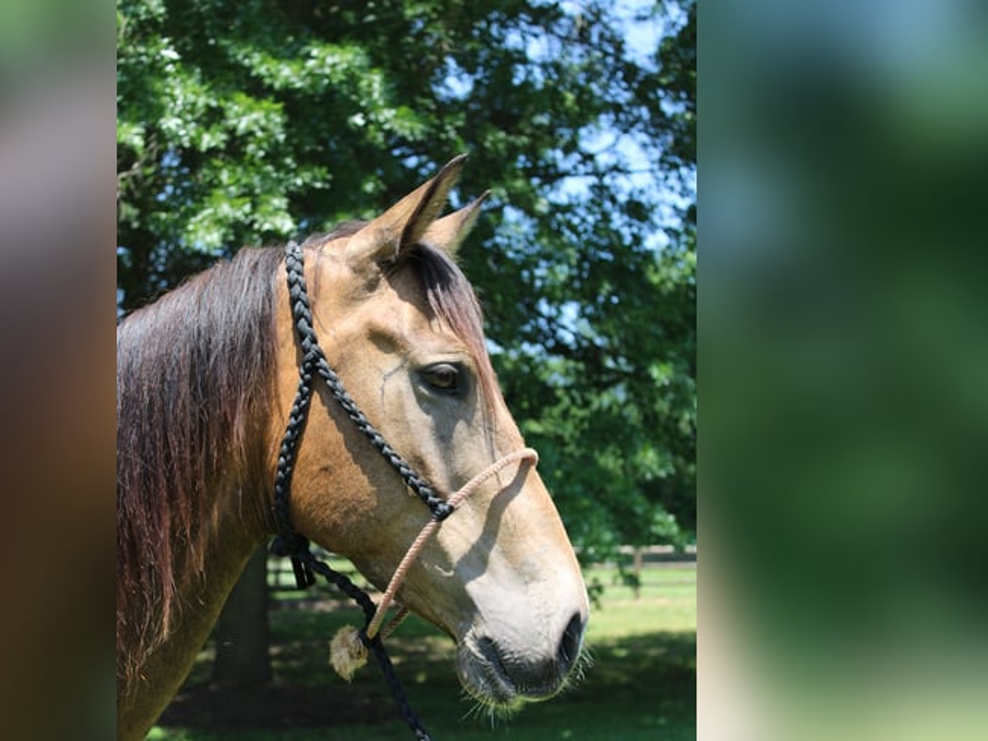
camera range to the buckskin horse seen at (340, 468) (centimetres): 160.4
